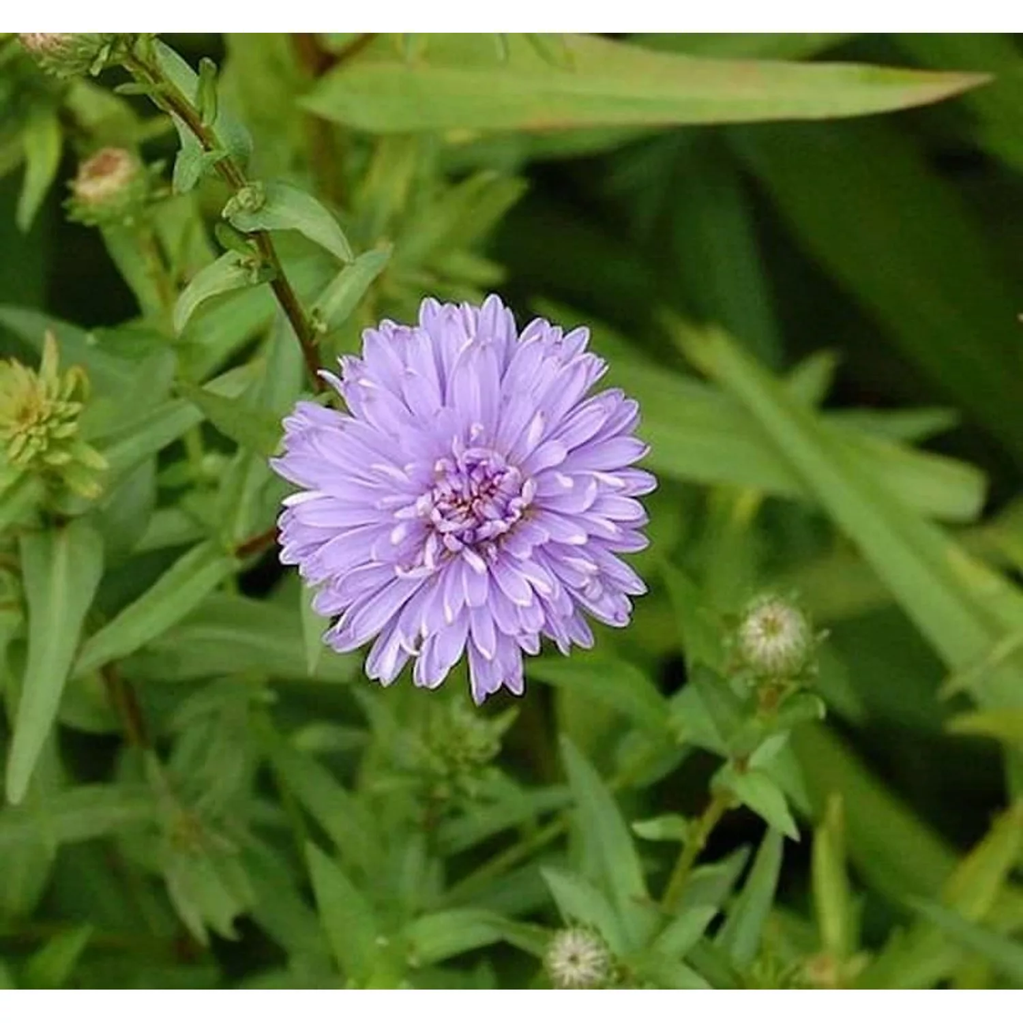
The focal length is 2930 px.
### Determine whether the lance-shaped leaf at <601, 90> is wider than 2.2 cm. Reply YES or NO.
NO.

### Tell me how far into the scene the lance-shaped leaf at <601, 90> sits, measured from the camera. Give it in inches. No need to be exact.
15 in.

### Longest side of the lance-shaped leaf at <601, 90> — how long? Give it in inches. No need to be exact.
3 in.

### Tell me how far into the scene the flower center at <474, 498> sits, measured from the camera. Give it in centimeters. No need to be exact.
26 cm.

